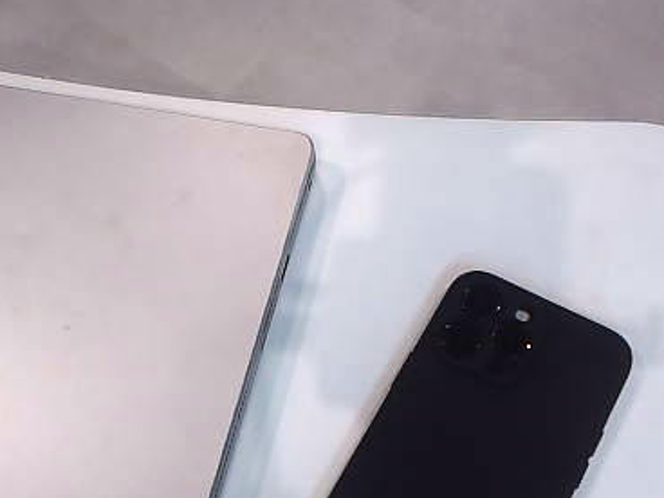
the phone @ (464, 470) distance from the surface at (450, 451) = 0.9 cm
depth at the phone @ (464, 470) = 32.3 cm
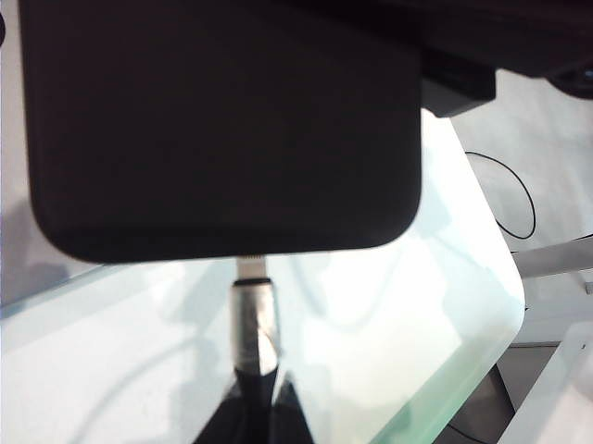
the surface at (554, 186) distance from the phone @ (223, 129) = 231.9 cm
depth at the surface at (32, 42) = 6.3 cm
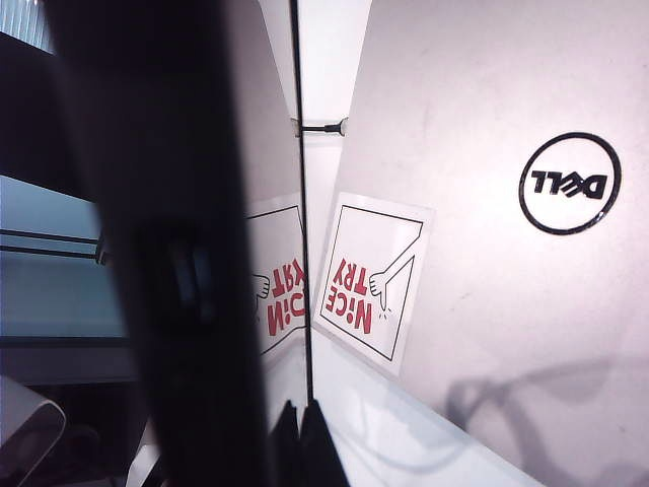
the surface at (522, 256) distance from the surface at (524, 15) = 10.6 cm
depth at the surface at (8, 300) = 284.7 cm
